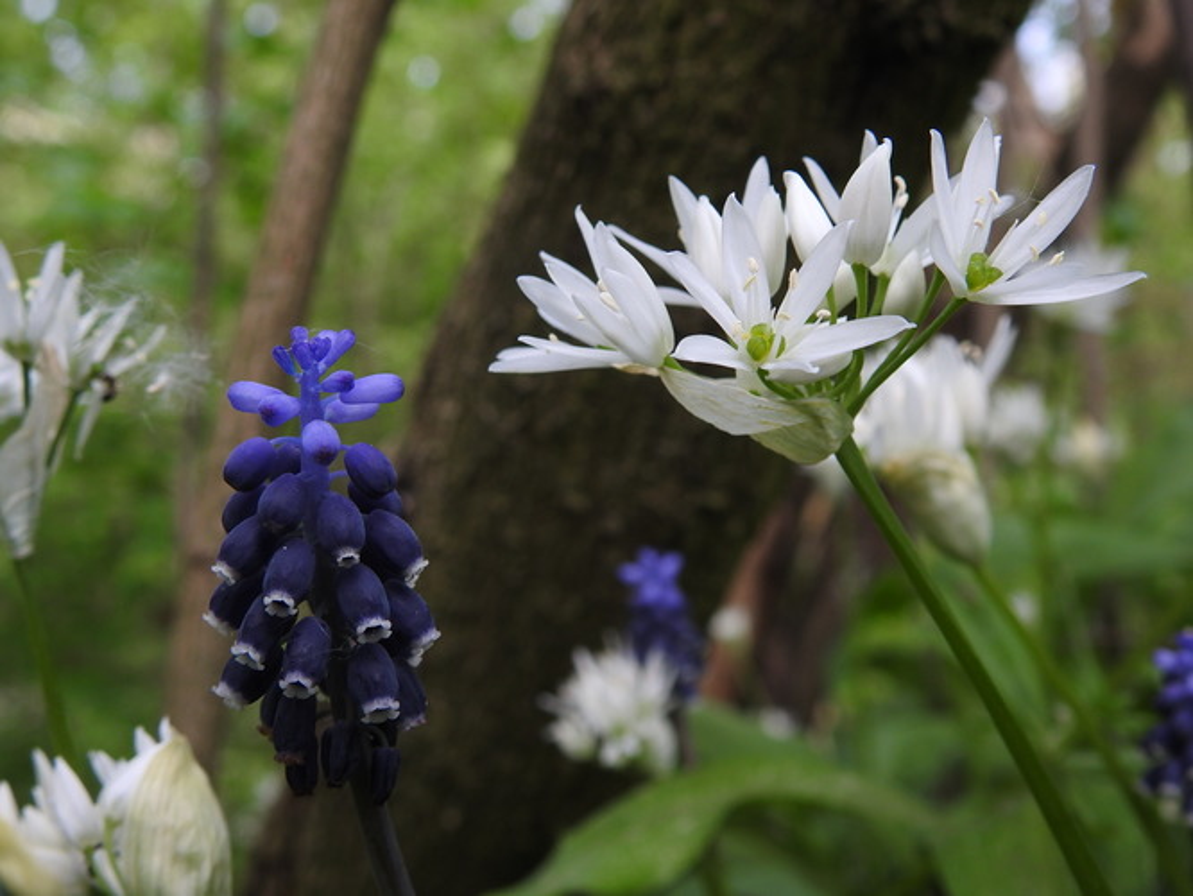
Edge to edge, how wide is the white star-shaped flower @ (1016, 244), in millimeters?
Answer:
The white star-shaped flower @ (1016, 244) is approximately 15 mm in width.
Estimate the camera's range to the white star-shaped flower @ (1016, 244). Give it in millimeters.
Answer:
The range from the camera to the white star-shaped flower @ (1016, 244) is 134 mm.
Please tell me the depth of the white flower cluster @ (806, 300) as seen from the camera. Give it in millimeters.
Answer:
The z-distance from the camera to the white flower cluster @ (806, 300) is 130 mm.
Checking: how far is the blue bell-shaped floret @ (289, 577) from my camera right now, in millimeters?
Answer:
The estimated depth of the blue bell-shaped floret @ (289, 577) from the camera is 122 mm.
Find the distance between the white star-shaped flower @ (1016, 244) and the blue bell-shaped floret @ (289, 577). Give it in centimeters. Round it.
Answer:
The straight-line distance between the white star-shaped flower @ (1016, 244) and the blue bell-shaped floret @ (289, 577) is 6 cm.
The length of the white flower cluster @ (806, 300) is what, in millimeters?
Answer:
The real-world length of the white flower cluster @ (806, 300) comes to approximately 48 mm.
